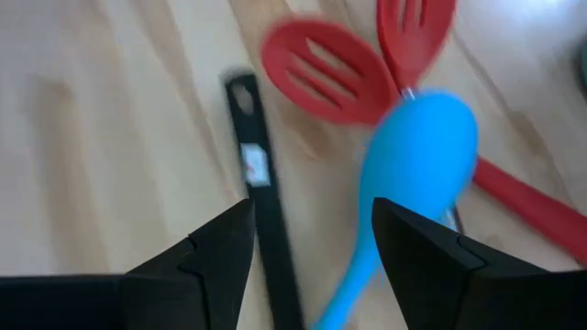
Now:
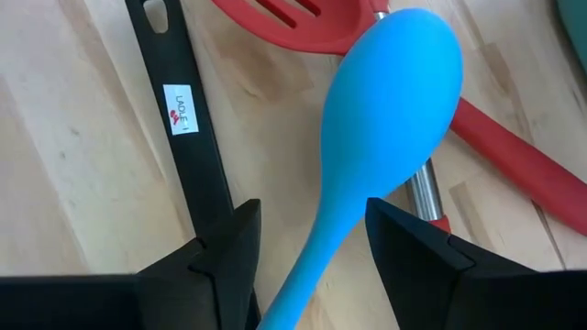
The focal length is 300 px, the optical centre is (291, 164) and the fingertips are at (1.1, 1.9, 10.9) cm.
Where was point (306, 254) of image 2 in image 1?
[345, 283]
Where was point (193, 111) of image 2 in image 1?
[264, 166]
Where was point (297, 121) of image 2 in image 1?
[342, 178]
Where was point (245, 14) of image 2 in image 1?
[304, 99]
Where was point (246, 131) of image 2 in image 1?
[302, 185]
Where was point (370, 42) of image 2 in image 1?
[395, 118]
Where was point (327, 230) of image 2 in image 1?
[361, 262]
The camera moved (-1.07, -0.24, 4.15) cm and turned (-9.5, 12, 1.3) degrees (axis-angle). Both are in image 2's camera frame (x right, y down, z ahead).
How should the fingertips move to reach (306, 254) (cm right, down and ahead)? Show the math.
In image 1: (345, 283)
Lens distortion: small
Corrected for the turn = (345, 283) rotated by (9.5, -12, -1.3) degrees = (282, 227)
Disparity in y = 227 - 254 = -27 px
Pixels from centre = 227 - 164 = 63 px
Depth = (focal length * move down - pixels from centre * move ahead) / disparity = (300 * (-0.24) - 63 * 4.15) / (-27) = (-72 - 261.45) / (-27) = -333.45 / (-27) = 12.3 cm
Right of the camera = (x - centre x) * depth / focal length = (306 - 291) * 12.3 / 300 = 0.6 cm
Down from the camera = (y - centre y) * depth / focal length = (254 - 164) * 12.3 / 300 = 3.7 cm
Offset = (right, down, depth) - fingertips = (0.6, 3.7, 12.3) - (1.1, 1.9, 10.9) = (-0.5, 1.8, 1.4) cm
If I closed now, would that point be between the fingertips? no
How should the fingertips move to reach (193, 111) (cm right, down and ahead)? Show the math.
In image 1: (264, 166)
Lens distortion: small
Corrected for the turn = (264, 166) rotated by (9.5, -12, -1.3) degrees = (197, 116)
Disparity in y = 116 - 111 = 5 px, too small to triangulate
Estimated depth ~ 14.2 cm
Right of the camera = (x - centre x) * depth / focal length = (193 - 291) * 14.2 / 300 = -4.6 cm
Down from the camera = (y - centre y) * depth / focal length = (111 - 164) * 14.2 / 300 = -2.5 cm
Offset = (right, down, depth) - fingertips = (-4.6, -2.5, 14.2) - (1.1, 1.9, 10.9) = (-5.7, -4.4, 3.3) cm
If I closed now, would that point be between the fingertips? no
